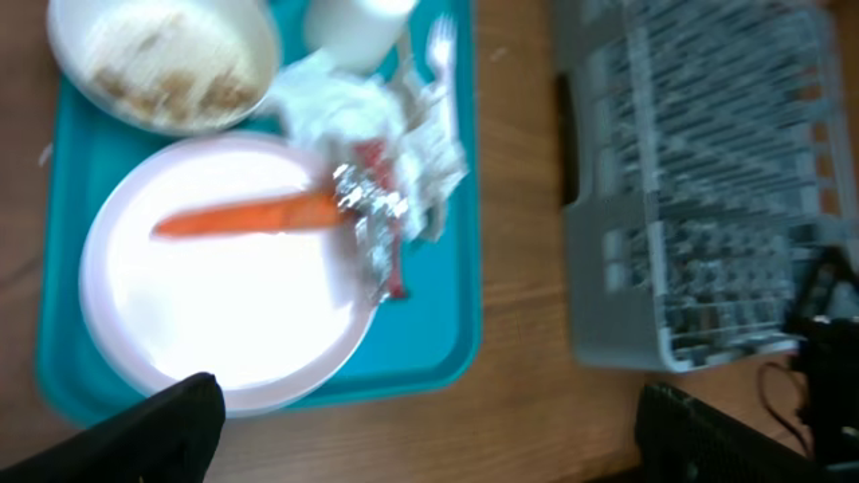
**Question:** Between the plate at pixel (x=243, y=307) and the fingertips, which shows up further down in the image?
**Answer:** In the image, the fingertips appear further down.

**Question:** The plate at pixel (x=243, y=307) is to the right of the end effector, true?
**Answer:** no

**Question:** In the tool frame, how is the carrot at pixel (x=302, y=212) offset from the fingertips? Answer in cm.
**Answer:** Go 8.8 centimeters to the left, 4.1 centimeters down and 20.8 centimeters forward.

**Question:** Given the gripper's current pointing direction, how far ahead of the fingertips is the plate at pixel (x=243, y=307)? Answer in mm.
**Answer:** Roughly 181 millimeters ahead of the tips.

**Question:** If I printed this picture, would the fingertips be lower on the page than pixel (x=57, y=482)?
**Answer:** No.

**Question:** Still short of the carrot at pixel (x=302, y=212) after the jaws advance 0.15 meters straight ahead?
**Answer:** yes

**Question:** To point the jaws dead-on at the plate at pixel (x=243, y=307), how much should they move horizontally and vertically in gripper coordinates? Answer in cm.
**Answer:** To line the gripper up with the plate at pixel (x=243, y=307) in its own frame, it should move 13.0 centimeters to the left and 10.2 centimeters down.

